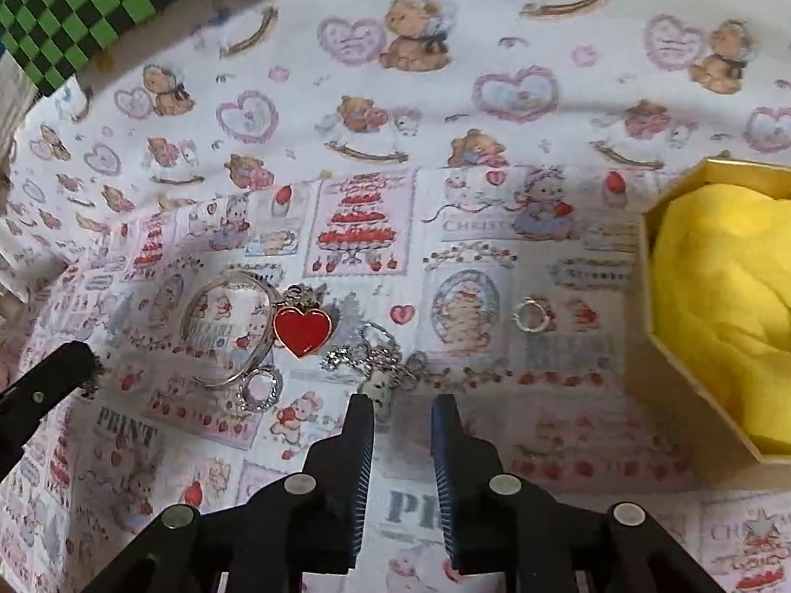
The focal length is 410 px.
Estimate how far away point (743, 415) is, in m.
0.079
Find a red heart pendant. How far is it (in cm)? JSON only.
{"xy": [301, 331], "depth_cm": 18.0}
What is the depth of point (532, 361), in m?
0.145
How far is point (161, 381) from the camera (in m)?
0.186
